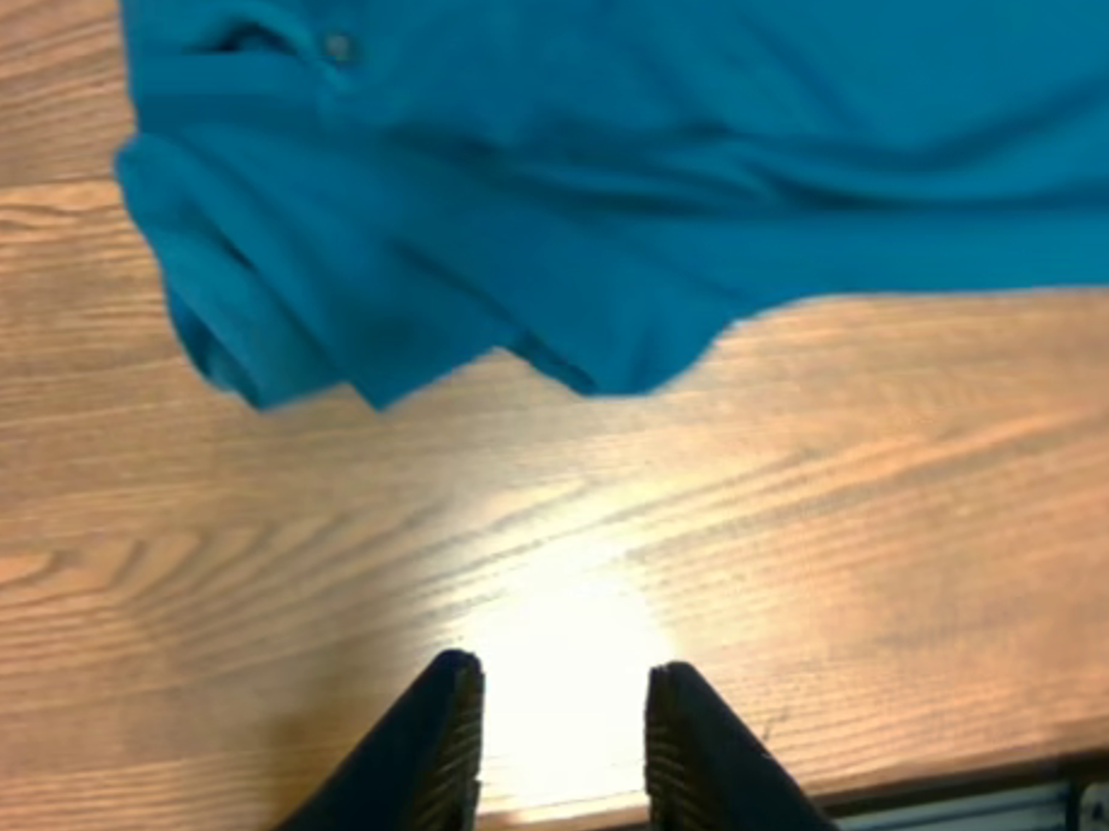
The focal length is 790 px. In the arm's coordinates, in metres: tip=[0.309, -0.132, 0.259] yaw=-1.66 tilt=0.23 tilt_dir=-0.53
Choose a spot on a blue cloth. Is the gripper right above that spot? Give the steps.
Blue cloth: pixel (544, 167)
Where the gripper would land: (511, 342)
Gap right in the picture ≈ 0.014 m
Gap up in the picture ≈ 0.076 m
Picture right, in the arm's axes = (cos(yaw), sin(yaw)) = (cos(-1.66), sin(-1.66)) = (-0.089, -0.996)
Picture up, in the arm's axes = (-sin(yaw), cos(yaw)) = (0.996, -0.089)
Move = gap right × picture right + gap up × picture up = 0.014 × (-0.089, -0.996) + 0.076 × (0.996, -0.089) = (0.074, -0.021) m
New position = tip + move = (0.309, -0.132) + (0.074, -0.021) = (0.383, -0.153) m
Length of the move = √(0.074² + (-0.021)²) = 0.077 m
Lined up (within 0.02 m)? 0.077 ≥ 0.02, so no
